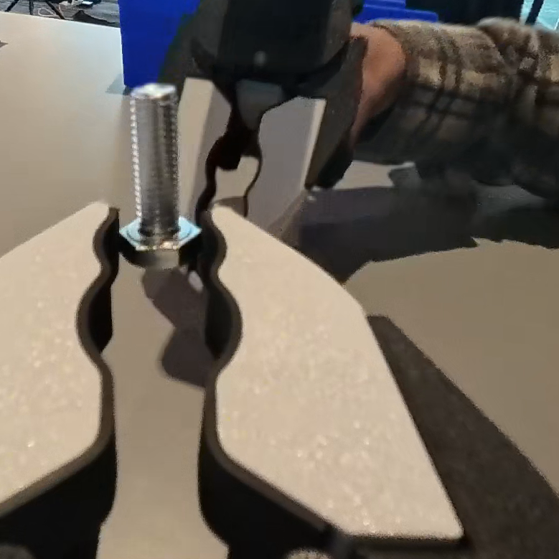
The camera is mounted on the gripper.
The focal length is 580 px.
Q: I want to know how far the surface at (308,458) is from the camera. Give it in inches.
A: Approx. 2.9in
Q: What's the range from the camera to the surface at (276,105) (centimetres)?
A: Approx. 28.5cm
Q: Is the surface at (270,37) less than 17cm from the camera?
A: No
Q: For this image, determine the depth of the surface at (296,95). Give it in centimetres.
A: Approx. 26.9cm
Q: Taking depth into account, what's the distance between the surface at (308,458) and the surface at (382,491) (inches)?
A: Approx. 0.4in
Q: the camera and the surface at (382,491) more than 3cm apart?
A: Yes
